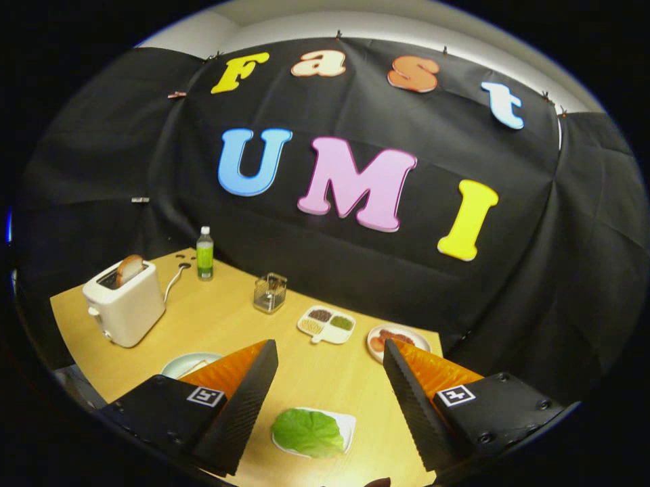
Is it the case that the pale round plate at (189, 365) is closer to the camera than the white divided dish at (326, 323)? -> yes
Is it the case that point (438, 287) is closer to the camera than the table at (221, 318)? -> no
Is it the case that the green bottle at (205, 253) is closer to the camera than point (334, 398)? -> no
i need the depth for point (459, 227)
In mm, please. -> 633mm
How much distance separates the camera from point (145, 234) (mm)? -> 952mm
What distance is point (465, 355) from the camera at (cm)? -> 68.3cm
